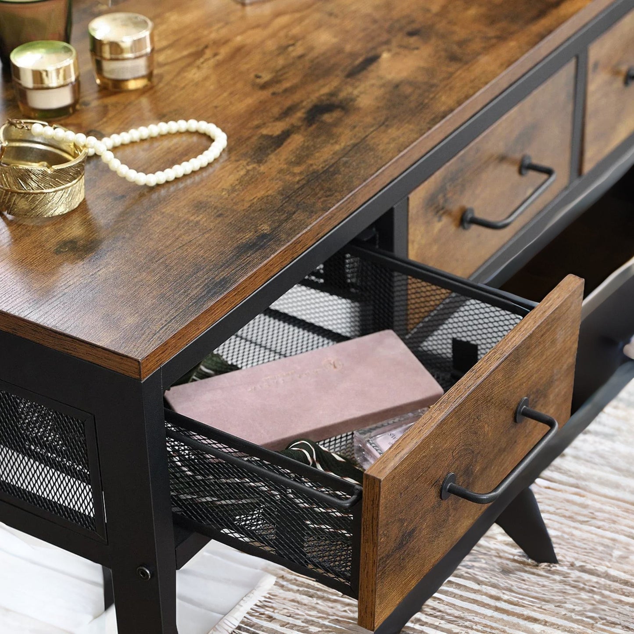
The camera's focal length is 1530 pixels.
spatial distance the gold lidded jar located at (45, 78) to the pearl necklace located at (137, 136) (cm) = 8.1
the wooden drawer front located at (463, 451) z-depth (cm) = 102.3
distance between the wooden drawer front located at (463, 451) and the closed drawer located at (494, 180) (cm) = 38.0
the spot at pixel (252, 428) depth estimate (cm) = 111.1
